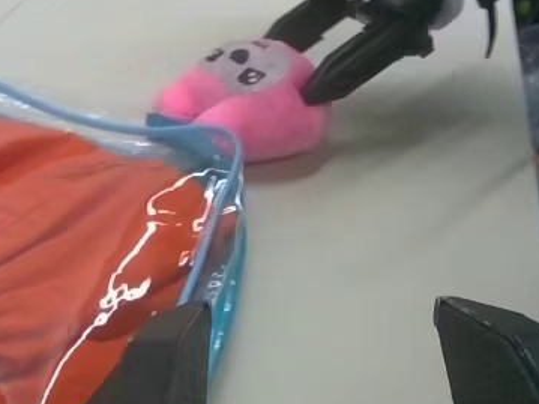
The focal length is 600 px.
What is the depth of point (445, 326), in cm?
9.9
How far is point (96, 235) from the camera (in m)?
0.249
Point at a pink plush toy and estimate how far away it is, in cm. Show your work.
Location: (240, 90)
Edges: (196, 65), (323, 133)
Size in pixels = sqrt((323 - 196)**2 + (133 - 65)**2) = 144 px
True size ~ 8.1 cm
Depth = focal length * true size / size in pixels = 600 * 8.1 / 144 = 33.8 cm
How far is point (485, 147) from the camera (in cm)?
35.1
